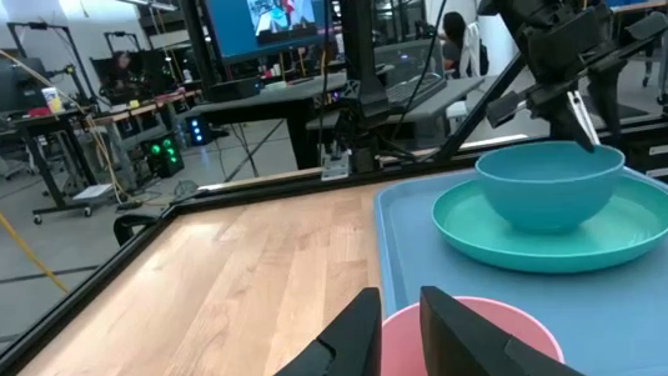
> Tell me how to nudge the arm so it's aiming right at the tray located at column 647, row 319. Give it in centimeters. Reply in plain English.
To center the tray located at column 647, row 319 on the tool axis, the gripper moves 21.7 centimeters to the right and 11.8 centimeters down.
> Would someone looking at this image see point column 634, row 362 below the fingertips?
Yep.
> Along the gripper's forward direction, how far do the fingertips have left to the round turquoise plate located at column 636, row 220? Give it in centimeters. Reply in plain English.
Ignoring sideways offset, the round turquoise plate is ahead of the fingertips along the tool axis by 31.6 centimeters.
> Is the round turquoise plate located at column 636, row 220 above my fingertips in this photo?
Yep.
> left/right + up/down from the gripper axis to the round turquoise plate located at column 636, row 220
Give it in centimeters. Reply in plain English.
The in-plane displacement from the gripper axis to the round turquoise plate located at column 636, row 220 amounts to 29.0 centimeters to the right and 8.3 centimeters down.
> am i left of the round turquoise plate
yep
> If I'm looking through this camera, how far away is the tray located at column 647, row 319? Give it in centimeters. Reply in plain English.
The tray located at column 647, row 319 appears at a camera distance of 31.6 centimeters.
